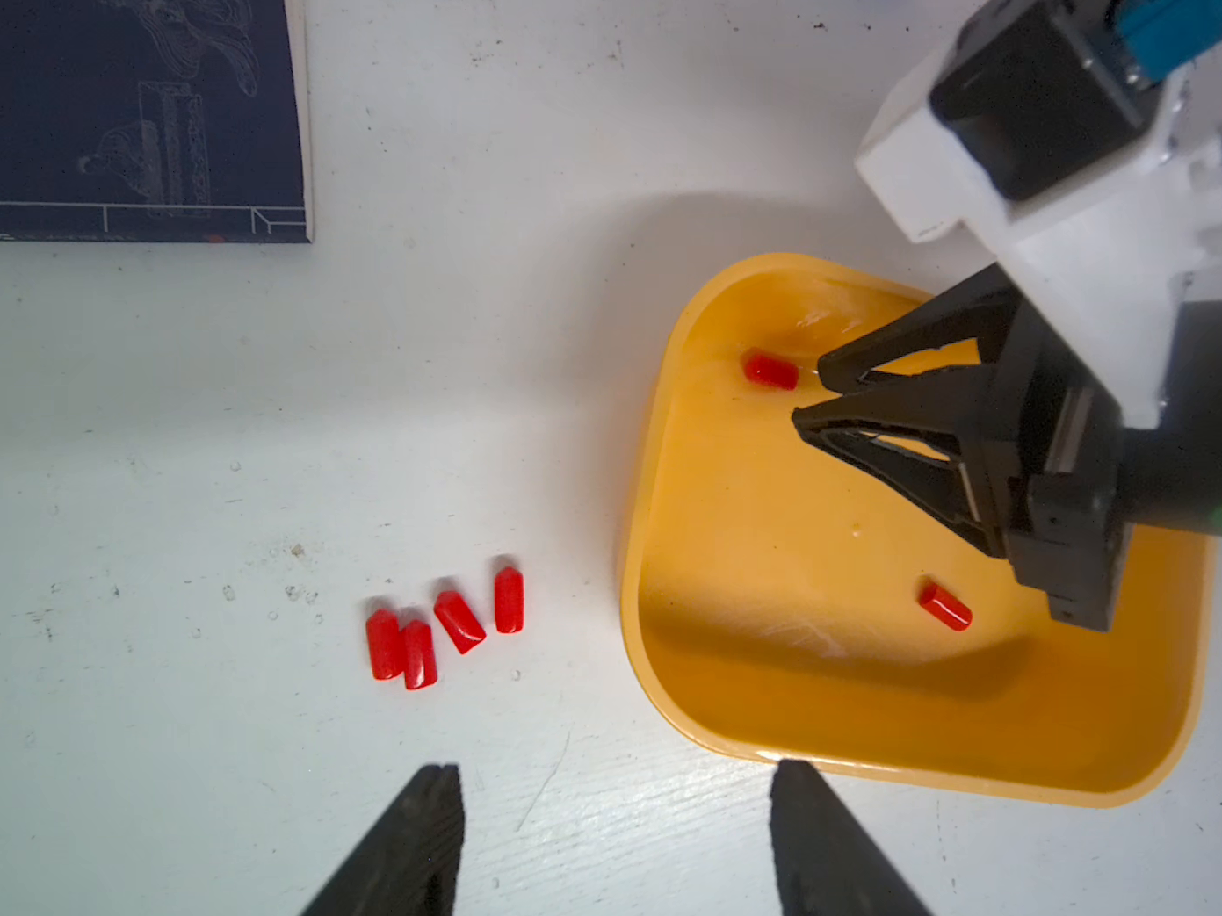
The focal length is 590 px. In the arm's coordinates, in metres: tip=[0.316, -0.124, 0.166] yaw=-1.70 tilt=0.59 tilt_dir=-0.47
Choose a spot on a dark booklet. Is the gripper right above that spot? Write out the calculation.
Dark booklet: pixel (36, 88)
Spot straight below the gripper: (540, 619)
Gap right in the image: about -0.180 m
Gap up in the image: about 0.181 m
Image right, in the arm's axes = (cos(yaw), sin(yaw)) = (cos(-1.70), sin(-1.70)) = (-0.129, -0.992)
Image up, in the arm's axes = (-sin(yaw), cos(yaw)) = (0.992, -0.129)
Move = gap right * image right + gap up * image up = -0.180 * (-0.129, -0.992) + 0.181 * (0.992, -0.129) = (0.203, 0.155) m
Goal = tip + move = (0.316, -0.124) + (0.203, 0.155) = (0.519, 0.031) m
Distance to move = sqrt(0.203^2 + 0.155^2) = 0.255 m
Lined up (within 0.02 m)? 0.255 >= 0.02, so no
